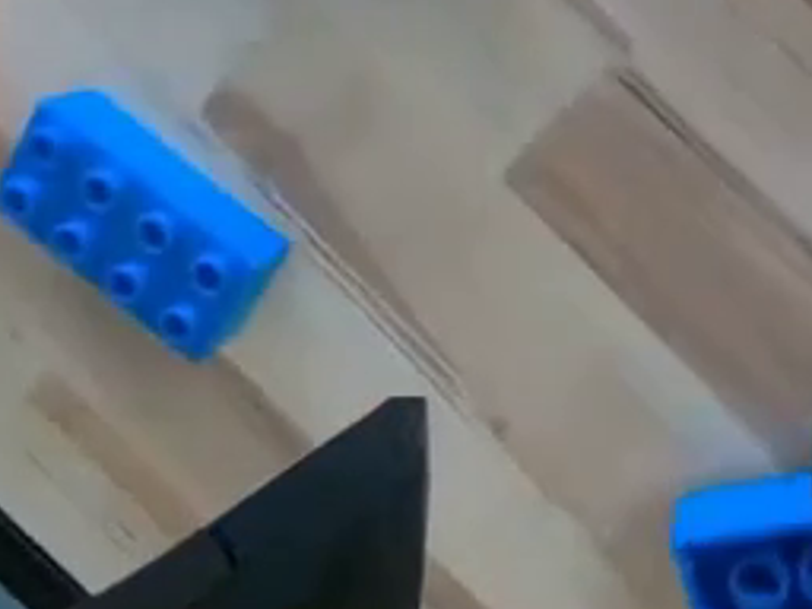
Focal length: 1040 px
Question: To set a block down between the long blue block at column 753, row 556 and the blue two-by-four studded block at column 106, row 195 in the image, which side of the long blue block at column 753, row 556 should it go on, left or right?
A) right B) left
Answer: B)

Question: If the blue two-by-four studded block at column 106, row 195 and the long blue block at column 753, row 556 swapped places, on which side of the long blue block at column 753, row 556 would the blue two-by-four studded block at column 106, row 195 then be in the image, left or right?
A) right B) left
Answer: A)

